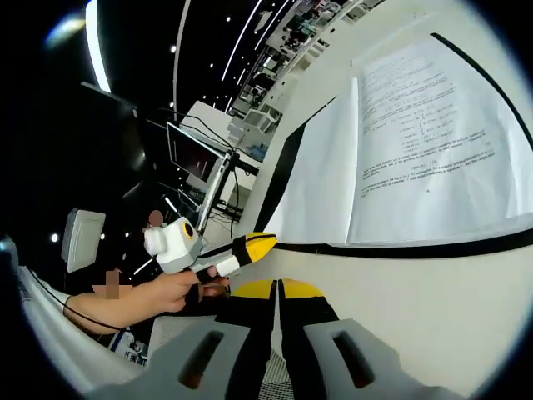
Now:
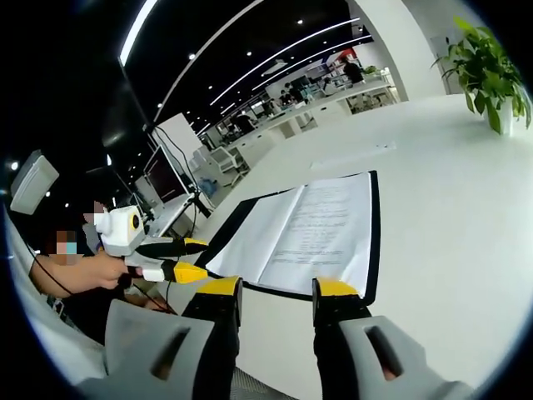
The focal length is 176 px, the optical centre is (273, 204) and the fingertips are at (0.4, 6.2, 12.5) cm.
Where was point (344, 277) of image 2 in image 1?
[518, 176]
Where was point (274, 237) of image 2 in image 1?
[349, 151]
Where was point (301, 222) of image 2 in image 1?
[382, 111]
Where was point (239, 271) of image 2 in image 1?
[310, 229]
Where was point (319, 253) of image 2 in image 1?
[447, 146]
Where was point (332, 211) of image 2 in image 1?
[421, 81]
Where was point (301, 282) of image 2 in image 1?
[436, 216]
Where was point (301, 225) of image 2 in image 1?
[385, 115]
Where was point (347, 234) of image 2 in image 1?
[470, 102]
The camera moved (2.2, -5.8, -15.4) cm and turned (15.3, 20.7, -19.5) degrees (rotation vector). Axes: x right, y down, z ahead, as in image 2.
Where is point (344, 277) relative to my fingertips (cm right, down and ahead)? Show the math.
In image 1: (518, 176)
Lens distortion: too large to triangulate
Depth: about 21.1 cm
Right of the camera: about 9.7 cm
Down from the camera: about 10.0 cm
From the fingertips = (right, down, depth) - fingertips = (9.7, 10.0, 21.1) - (0.4, 6.2, 12.5) = (9.3, 3.8, 8.6) cm
Is that point where the fingertips would close? no
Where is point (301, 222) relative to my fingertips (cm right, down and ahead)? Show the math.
In image 1: (382, 111)
Lens distortion: too large to triangulate
Depth: about 36.4 cm
Right of the camera = (x - centre x) * depth / focal length = (301 - 273) * 36.4 / 176 = 5.8 cm
Down from the camera = (y - centre y) * depth / focal length = (222 - 204) * 36.4 / 176 = 3.7 cm
From the fingertips = (right, down, depth) - fingertips = (5.8, 3.7, 36.4) - (0.4, 6.2, 12.5) = (5.4, -2.5, 23.9) cm
Is that point where the fingertips would close? no
